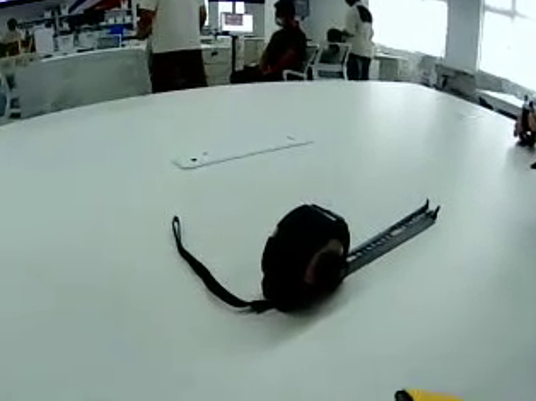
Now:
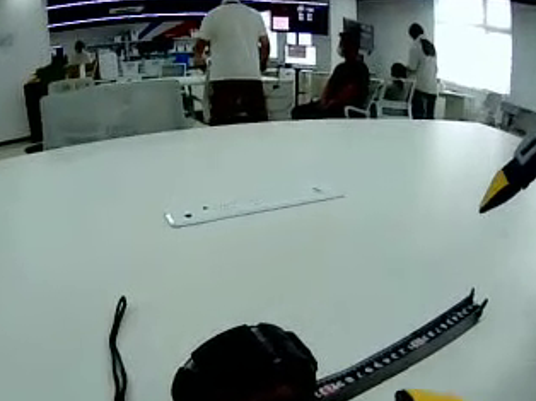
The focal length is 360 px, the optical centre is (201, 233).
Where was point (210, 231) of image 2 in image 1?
[215, 171]
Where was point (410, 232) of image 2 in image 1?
[371, 167]
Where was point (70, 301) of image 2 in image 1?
[125, 228]
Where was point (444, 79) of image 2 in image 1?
[379, 43]
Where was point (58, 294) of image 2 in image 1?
[111, 224]
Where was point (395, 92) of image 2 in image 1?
[330, 56]
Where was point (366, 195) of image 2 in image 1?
[329, 142]
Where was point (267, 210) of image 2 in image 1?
[255, 154]
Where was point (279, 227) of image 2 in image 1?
[270, 165]
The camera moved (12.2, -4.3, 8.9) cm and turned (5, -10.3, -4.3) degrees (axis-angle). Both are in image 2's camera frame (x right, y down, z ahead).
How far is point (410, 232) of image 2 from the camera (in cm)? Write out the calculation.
Match in image 1: (371, 167)
Lens distortion: too large to triangulate
Estimated depth ≈ 45.6 cm
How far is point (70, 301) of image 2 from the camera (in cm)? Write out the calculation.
Match in image 1: (125, 228)
Lens distortion: too large to triangulate
Estimated depth ≈ 35.5 cm
